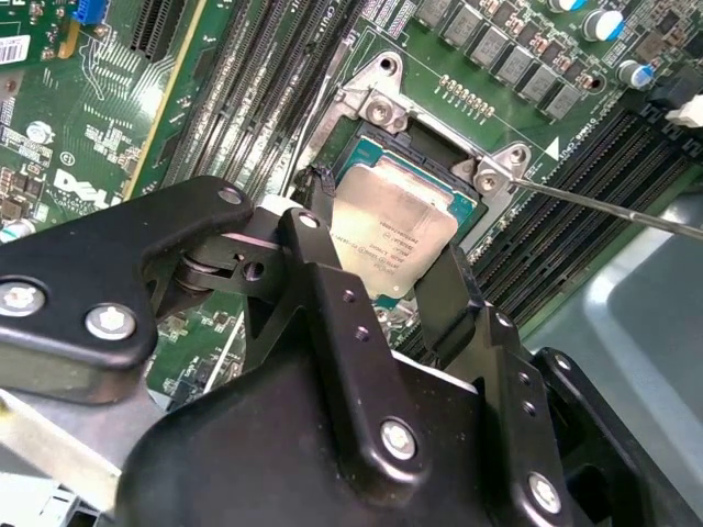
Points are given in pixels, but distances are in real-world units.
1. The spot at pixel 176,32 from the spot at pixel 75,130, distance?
5.3 centimeters
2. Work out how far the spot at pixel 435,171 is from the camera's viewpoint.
15.5 centimeters
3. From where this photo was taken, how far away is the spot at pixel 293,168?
15.8 centimeters
